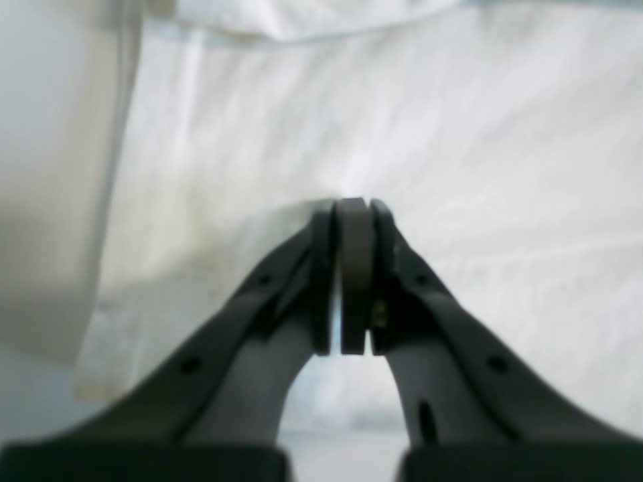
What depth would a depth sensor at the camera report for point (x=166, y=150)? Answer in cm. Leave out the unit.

13.7

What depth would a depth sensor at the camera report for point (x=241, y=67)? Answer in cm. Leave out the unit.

13.3

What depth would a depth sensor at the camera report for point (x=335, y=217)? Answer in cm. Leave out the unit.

10.7

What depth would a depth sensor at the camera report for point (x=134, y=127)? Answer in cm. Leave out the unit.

13.7

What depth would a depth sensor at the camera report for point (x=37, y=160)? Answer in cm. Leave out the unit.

13.7

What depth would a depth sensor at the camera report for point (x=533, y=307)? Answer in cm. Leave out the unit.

13.6

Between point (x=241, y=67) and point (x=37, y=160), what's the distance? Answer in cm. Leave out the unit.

8.0

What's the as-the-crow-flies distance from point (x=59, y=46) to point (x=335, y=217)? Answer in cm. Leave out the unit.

11.6

